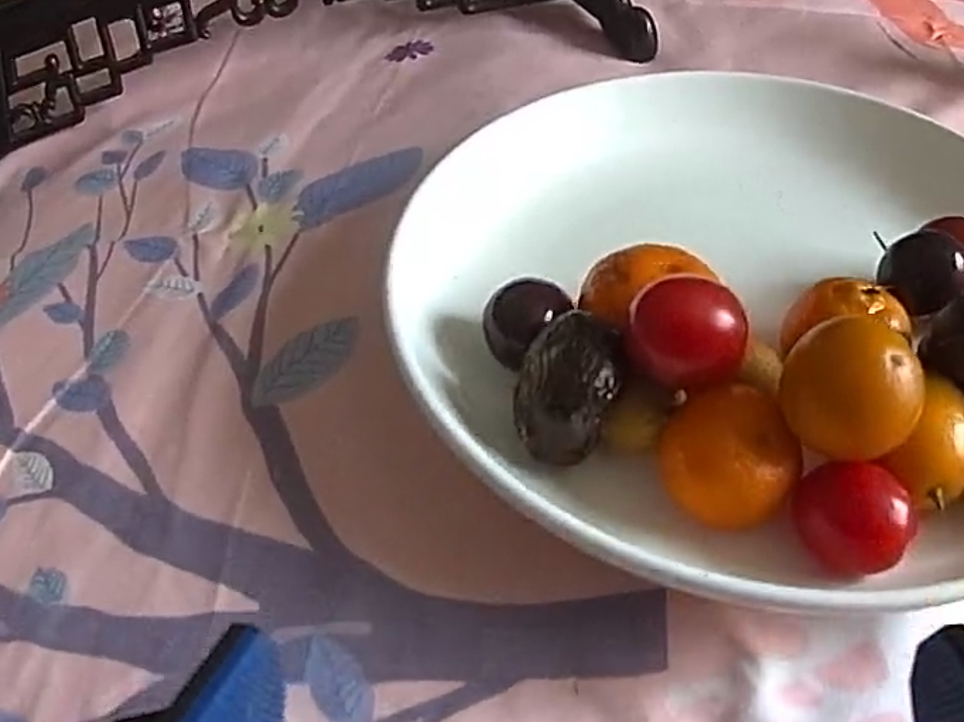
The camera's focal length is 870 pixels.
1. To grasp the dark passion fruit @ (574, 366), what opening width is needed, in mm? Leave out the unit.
26
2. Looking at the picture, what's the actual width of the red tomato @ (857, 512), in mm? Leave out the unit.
29
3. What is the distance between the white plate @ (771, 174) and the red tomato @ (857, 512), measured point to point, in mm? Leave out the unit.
190
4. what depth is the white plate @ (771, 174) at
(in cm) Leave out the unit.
35.4
